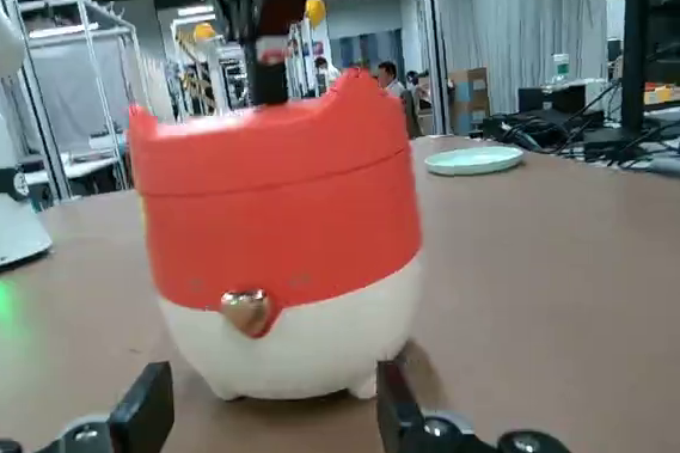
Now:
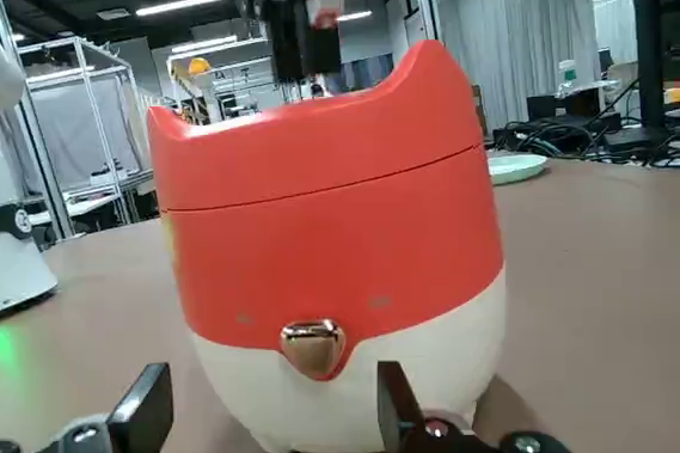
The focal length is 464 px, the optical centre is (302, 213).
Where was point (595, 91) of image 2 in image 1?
[582, 88]
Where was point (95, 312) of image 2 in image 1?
[85, 272]
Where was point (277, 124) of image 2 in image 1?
[230, 133]
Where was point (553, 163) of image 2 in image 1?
[530, 156]
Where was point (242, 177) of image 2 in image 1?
[196, 173]
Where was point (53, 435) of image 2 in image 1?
[42, 375]
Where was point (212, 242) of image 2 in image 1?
[172, 222]
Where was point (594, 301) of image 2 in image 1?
[519, 289]
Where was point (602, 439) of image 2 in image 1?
[484, 398]
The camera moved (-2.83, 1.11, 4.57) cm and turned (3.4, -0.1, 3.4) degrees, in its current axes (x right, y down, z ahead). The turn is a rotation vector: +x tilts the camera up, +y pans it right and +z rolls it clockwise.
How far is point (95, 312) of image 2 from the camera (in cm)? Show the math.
Same point in image 1: (85, 272)
Lens distortion: small
Without the rotation = (85, 272) rotated by (-3.4, 0.1, -3.4) degrees = (89, 313)
Disparity in x = 89 - 95 = -6 px, too small to triangulate
Estimated depth: about 57.8 cm
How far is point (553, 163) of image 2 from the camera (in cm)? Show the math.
Same point in image 1: (530, 156)
Lens distortion: small
Without the rotation = (530, 156) rotated by (-3.4, 0.1, -3.4) degrees = (527, 170)
Disparity in x = 527 - 553 = -26 px
Pixels from centre = 527 - 302 = 225 px
Depth = (focal length * move right - pixels from centre * move ahead) / disparity = (464 * (-2.83) - 225 * 4.57) / (-26) = (-1313.12 - 1028.25) / (-26) = -2341.37 / (-26) = 90.1 cm
